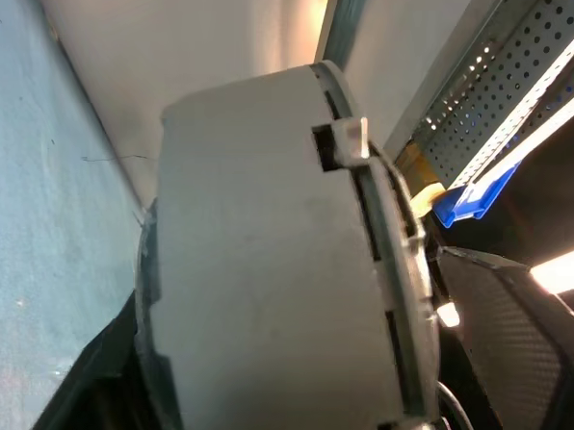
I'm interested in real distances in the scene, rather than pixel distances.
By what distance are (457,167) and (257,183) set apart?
0.889 metres

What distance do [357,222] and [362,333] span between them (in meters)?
0.018

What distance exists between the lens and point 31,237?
11.24 inches

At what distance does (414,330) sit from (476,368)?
3.5 centimetres

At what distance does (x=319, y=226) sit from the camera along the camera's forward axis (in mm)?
62

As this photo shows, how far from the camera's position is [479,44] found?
0.628m

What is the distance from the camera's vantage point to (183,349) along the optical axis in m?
0.062

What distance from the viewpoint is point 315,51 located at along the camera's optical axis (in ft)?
2.267

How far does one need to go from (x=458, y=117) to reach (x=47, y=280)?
0.764 metres

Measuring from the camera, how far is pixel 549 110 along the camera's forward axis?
25.33 inches

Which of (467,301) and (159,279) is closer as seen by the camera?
(159,279)

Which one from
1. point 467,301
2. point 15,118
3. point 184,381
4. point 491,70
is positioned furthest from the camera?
point 491,70

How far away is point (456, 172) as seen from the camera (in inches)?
34.14

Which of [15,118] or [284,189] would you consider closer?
[284,189]

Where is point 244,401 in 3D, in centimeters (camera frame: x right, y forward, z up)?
(-0.7, 6.1, -3.0)

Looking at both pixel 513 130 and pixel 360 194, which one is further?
pixel 513 130

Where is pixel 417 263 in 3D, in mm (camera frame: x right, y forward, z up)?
(22, 62, -8)

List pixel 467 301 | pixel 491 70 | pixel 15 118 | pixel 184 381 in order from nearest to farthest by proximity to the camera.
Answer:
1. pixel 184 381
2. pixel 467 301
3. pixel 15 118
4. pixel 491 70

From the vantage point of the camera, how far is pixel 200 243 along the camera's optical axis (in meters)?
0.064

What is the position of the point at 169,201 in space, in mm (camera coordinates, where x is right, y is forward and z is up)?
(-21, 67, 2)

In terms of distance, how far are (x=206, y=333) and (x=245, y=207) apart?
0.86 inches

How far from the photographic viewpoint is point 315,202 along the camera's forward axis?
0.063 meters

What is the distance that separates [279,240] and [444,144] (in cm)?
88.7
